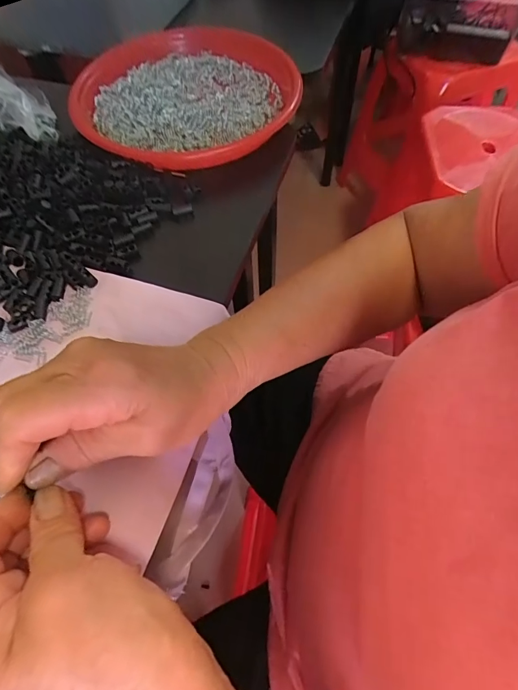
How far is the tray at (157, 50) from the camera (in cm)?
42.4
